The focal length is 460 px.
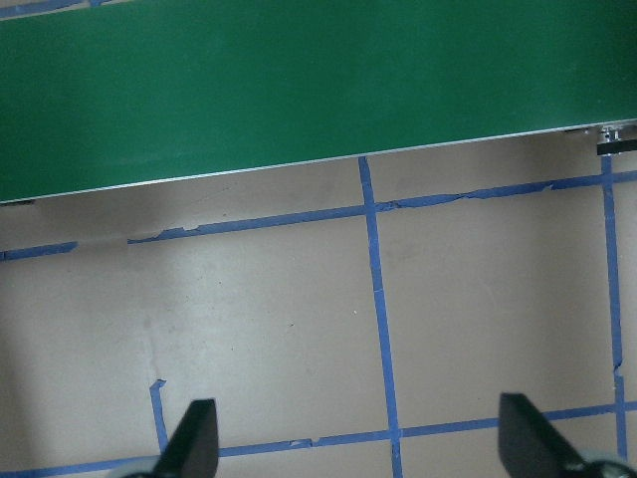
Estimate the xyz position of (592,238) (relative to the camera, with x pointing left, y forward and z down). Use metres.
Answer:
(-0.274, 0.465, 0.000)

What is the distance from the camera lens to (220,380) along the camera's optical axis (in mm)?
486

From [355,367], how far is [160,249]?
23.6 centimetres

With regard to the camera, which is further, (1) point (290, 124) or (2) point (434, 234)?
(2) point (434, 234)

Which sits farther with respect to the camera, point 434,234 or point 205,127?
point 434,234

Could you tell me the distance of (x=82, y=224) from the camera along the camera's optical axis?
0.470 metres

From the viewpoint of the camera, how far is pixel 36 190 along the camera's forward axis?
0.396m

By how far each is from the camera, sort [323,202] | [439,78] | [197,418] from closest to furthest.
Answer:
[197,418], [439,78], [323,202]

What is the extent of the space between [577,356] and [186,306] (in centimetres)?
41.0

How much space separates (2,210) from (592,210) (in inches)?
23.61

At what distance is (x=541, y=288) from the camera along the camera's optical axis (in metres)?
0.471

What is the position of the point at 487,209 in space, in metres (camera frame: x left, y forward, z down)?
(-0.166, 0.464, -0.029)

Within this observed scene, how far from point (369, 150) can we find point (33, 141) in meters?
0.287

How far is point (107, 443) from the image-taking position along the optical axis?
1.624 feet

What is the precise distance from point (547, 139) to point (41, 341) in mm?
560

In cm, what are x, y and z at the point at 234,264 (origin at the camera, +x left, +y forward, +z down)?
(9.0, 47.2, 2.7)

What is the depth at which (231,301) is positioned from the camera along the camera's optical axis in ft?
1.564

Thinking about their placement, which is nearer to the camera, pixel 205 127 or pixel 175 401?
pixel 205 127

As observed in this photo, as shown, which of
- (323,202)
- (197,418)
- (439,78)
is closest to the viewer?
(197,418)

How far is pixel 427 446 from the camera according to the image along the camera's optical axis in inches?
19.30

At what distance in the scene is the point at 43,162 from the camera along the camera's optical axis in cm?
39.3

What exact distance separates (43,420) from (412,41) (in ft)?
1.744

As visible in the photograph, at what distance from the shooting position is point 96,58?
38.3cm
